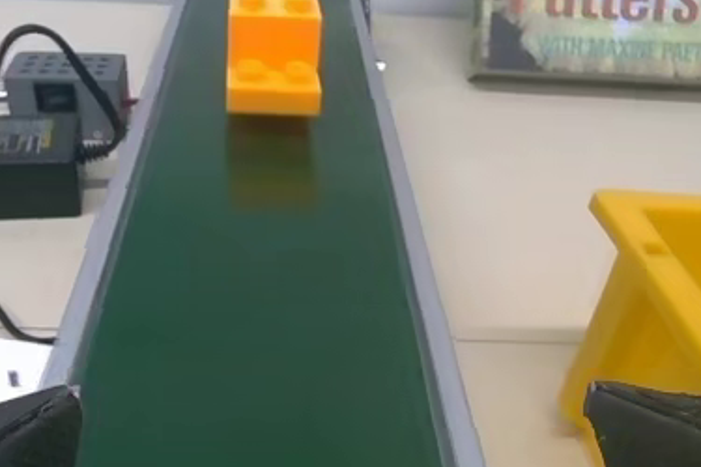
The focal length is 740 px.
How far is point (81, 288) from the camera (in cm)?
20.2
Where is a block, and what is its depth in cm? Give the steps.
Location: (273, 47)
Edges: (228, 45), (320, 45)
Size in pixels = 320 - 228 = 92 px
Physical size ~ 3.4 cm
Depth = focal length * physical size / size in pixels = 740 * 3.4 / 92 = 27.3 cm
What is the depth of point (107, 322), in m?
0.19
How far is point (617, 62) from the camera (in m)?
0.48
